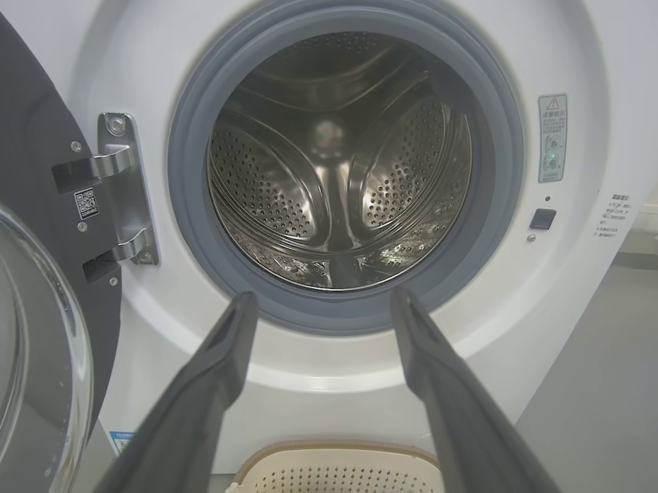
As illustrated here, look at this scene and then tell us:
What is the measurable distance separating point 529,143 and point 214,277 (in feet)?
1.073

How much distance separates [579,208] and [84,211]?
17.10 inches

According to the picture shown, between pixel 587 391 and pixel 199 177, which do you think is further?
pixel 587 391

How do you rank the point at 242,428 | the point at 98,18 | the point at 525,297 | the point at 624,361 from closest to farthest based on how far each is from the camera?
the point at 98,18
the point at 525,297
the point at 242,428
the point at 624,361

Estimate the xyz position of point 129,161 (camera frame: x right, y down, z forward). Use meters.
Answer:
(-0.165, -0.070, 0.278)

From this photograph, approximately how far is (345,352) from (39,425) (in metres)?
0.296

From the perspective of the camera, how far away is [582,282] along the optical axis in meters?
0.364

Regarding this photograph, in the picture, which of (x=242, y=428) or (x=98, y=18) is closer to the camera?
(x=98, y=18)

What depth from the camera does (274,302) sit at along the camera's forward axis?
1.245 feet

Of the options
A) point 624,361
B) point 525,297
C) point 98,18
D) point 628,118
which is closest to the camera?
point 98,18

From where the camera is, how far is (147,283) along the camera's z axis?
0.347 meters

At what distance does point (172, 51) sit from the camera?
251 millimetres

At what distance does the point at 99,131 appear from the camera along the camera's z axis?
0.266 meters

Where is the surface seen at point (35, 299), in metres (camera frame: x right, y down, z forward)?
(-0.190, 0.035, 0.216)

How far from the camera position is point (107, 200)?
271 millimetres

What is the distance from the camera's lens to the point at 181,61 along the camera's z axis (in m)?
0.255

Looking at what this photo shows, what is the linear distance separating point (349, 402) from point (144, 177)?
0.356m

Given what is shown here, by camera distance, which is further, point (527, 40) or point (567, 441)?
point (567, 441)

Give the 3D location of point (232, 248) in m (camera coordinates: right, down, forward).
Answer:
(-0.098, 0.002, 0.345)

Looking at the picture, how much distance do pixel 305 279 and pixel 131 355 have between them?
0.210m

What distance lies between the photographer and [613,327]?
0.927m

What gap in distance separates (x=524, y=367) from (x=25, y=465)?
500mm

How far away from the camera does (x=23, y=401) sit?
226 millimetres
